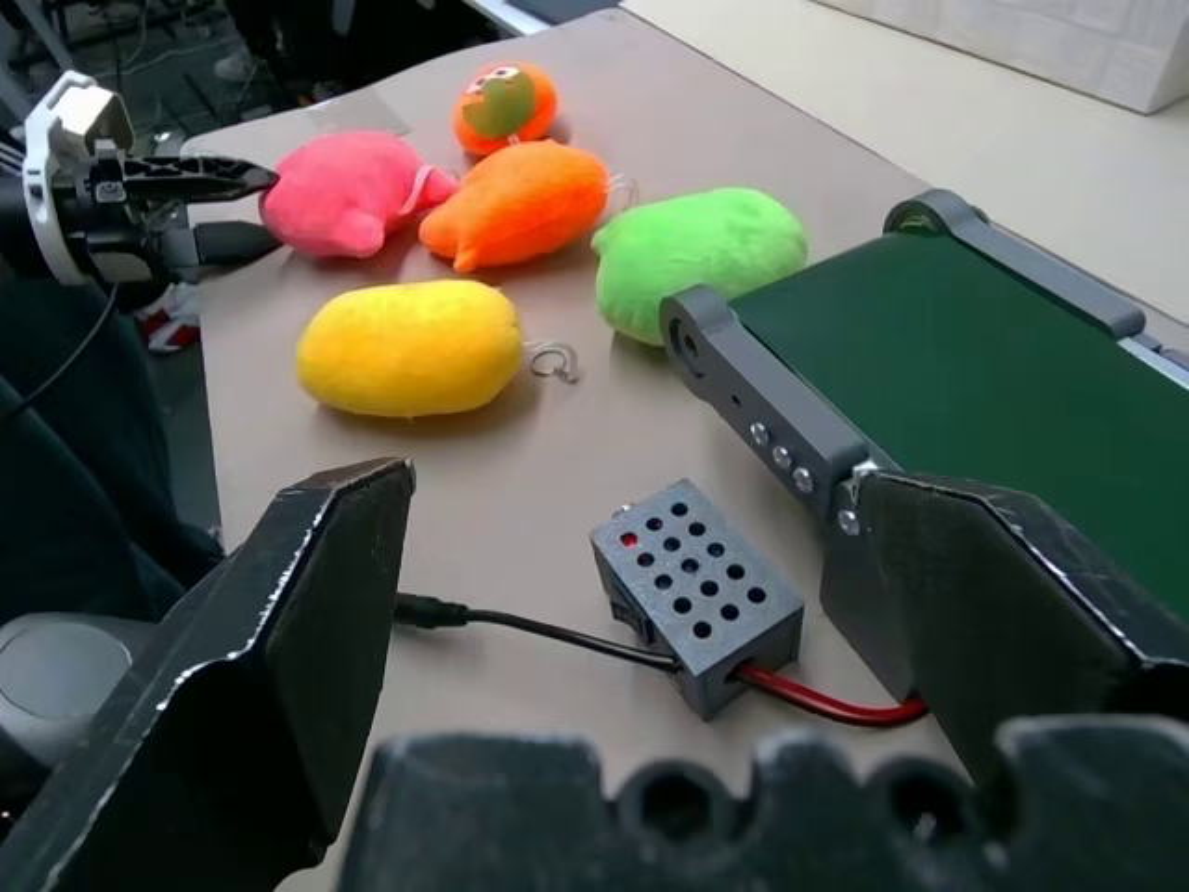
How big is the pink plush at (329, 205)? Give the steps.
Real span ≈ 9.2 cm
Edge pixels: (282, 241), (410, 145)
Span in pixels = √((410 − 282)² + (241 − 145)²) = 160 px
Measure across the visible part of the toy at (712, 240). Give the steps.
Real span ≈ 9.1 cm
Edge pixels: (599, 302), (778, 205)
Span in pixels = √((778 − 599)² + (302 − 205)²) = 204 px
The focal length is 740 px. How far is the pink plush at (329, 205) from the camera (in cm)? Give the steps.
Depth = focal length × real span ÷ span in pixels = 740 × 9.2 ÷ 160 = 42.5 cm
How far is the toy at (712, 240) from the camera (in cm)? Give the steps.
Depth = focal length × real span ÷ span in pixels = 740 × 9.1 ÷ 204 = 33.0 cm
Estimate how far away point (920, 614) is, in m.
0.088
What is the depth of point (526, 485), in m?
0.291
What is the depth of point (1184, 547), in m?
0.168
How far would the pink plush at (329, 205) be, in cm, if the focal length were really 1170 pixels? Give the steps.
Depth = focal length × real span ÷ span in pixels = 1170 × 9.2 ÷ 160 = 67.3 cm
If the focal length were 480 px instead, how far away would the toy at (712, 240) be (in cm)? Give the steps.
Depth = focal length × real span ÷ span in pixels = 480 × 9.1 ÷ 204 = 21.4 cm
